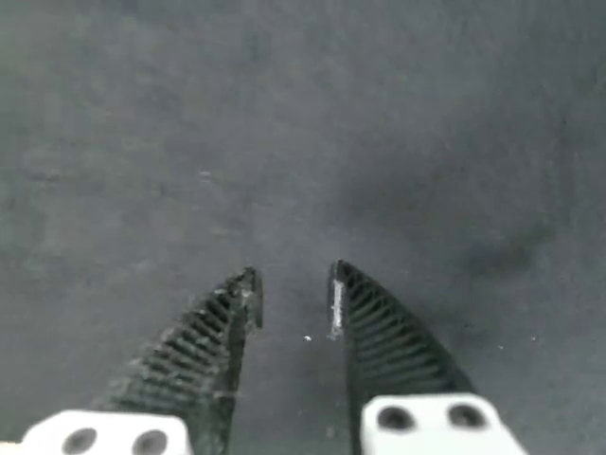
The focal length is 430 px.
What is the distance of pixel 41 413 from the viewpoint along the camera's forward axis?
18.8cm

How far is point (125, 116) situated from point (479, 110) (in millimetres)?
122

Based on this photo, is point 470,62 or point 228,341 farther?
point 470,62

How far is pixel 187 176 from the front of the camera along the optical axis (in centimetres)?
15.3

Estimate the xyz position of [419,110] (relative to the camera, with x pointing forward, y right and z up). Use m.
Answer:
(0.151, 0.043, 0.039)

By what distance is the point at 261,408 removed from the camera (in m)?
0.196

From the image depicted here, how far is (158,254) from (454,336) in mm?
130

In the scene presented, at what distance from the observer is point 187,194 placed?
0.156 metres

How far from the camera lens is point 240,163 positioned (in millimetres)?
153

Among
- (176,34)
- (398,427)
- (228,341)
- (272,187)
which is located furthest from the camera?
(272,187)

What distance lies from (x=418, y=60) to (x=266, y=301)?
106mm

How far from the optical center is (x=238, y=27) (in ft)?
0.448

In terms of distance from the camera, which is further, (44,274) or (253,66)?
(44,274)

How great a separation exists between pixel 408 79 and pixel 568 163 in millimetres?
71

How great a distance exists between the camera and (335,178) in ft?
0.517

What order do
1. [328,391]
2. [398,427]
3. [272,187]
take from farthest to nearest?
1. [328,391]
2. [272,187]
3. [398,427]

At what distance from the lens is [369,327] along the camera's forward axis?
4.00 inches

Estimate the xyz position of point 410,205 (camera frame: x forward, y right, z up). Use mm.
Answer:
(164, 43, 6)

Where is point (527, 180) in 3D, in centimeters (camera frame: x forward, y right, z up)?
(16.4, 8.7, 1.5)

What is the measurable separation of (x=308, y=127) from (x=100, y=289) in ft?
0.332

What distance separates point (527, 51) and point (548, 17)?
0.039 ft

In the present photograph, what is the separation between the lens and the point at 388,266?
0.173m
